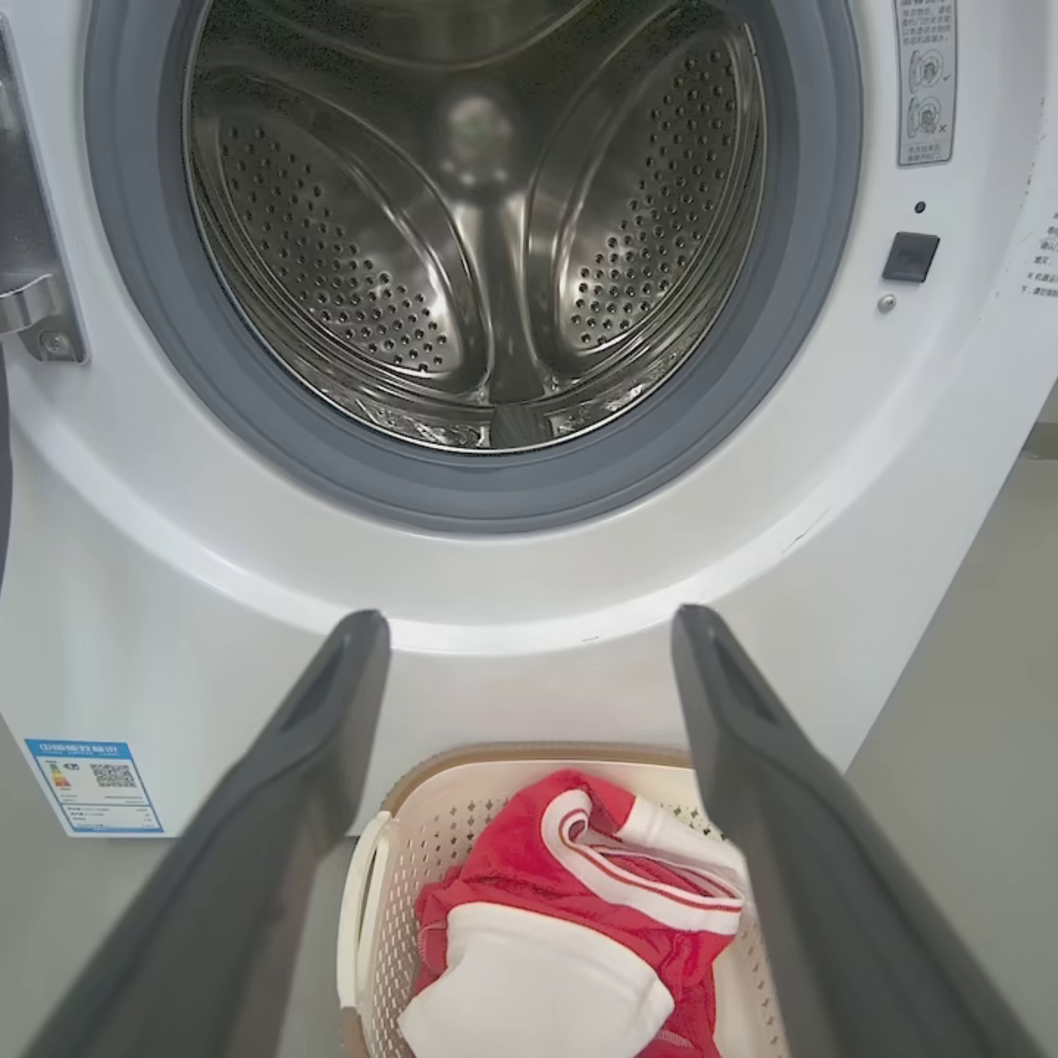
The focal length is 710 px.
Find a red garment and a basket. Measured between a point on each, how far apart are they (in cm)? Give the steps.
Red garment: at (589, 857), depth ≈ 45.3 cm
Basket: at (451, 795), depth ≈ 48.2 cm
Gap in the image plane ≈ 9.5 cm
Depth gap = 48.2 - 45.3 = 2.9 cm
Distance = √(gap in the image plane² + depth gap²) = √(9.5² + 2.9²) = 9.9 cm
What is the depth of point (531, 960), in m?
0.399
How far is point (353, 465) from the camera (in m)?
0.387
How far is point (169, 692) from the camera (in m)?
0.448
